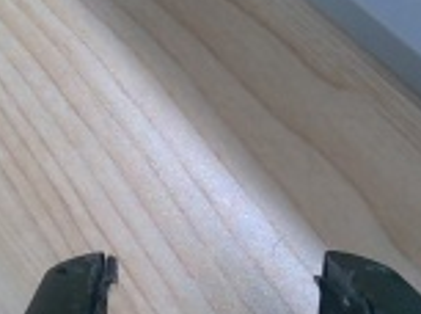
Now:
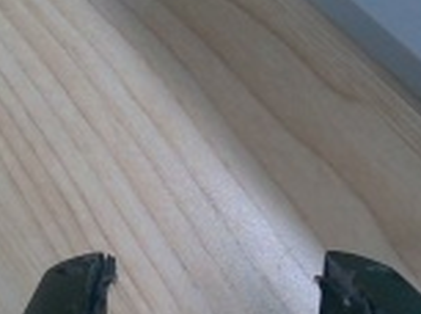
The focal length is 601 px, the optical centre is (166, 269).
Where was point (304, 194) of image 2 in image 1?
[295, 181]
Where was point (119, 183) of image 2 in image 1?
[112, 176]
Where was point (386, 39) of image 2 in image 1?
[373, 26]
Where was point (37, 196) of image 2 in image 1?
[31, 192]
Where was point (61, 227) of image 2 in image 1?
[56, 221]
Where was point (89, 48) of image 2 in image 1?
[80, 44]
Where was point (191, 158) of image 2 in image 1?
[183, 149]
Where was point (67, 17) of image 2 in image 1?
[57, 15]
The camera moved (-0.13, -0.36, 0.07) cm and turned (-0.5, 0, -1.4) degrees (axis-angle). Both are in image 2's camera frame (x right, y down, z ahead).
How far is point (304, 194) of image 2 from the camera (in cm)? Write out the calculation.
Match in image 1: (295, 181)
Lens distortion: small
With the camera's turn undone = (295, 181) rotated by (0.5, 0, 1.4) degrees = (297, 179)
Disparity in y = 179 − 194 = -15 px
Pixels from centre = 179 − 269 = -90 px
Depth = (focal length × move down − pixels from centre × move ahead) / disparity = (601 × (-0.36) − (-90) × 0.07) / (-15) = (-216.36 − (-6.3)) / (-15) = -210.06 / (-15) = 14.0 cm
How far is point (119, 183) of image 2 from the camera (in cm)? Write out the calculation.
Match in image 1: (112, 176)
Lens distortion: small
With the camera's turn undone = (112, 176) rotated by (0.5, 0, 1.4) degrees = (114, 169)
Disparity in y = 169 − 183 = -14 px
Pixels from centre = 169 − 269 = -100 px
Depth = (focal length × move down − pixels from centre × move ahead) / disparity = (601 × (-0.36) − (-100) × 0.07) / (-14) = (-216.36 − (-7)) / (-14) = -209.36 / (-14) = 15.0 cm
